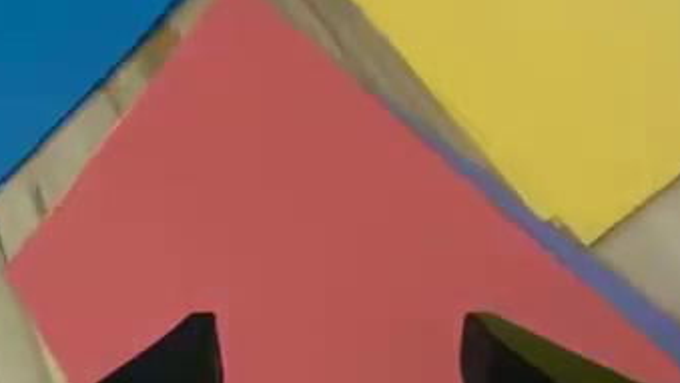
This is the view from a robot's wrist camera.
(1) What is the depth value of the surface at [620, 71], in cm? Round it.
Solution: Approximately 27 cm.
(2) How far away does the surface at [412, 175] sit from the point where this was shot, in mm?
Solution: Approximately 300 mm.
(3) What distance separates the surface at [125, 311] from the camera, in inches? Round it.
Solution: Approximately 14 in.
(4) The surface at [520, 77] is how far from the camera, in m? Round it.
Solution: Approximately 0.29 m.
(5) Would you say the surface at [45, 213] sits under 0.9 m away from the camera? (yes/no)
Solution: Yes.
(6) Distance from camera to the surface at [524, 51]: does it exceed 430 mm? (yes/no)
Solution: No.
